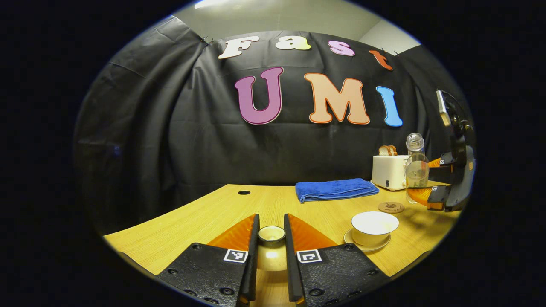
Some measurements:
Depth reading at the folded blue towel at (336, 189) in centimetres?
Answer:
Approximately 49.6 cm.
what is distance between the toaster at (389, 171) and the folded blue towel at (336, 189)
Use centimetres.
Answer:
Estimated: 25.0 cm.
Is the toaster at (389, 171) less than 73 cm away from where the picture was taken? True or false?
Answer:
True
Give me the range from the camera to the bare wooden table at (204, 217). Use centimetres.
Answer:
28.5 cm from the camera.
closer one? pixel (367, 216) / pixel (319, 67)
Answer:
Pixel (367, 216) is in front.
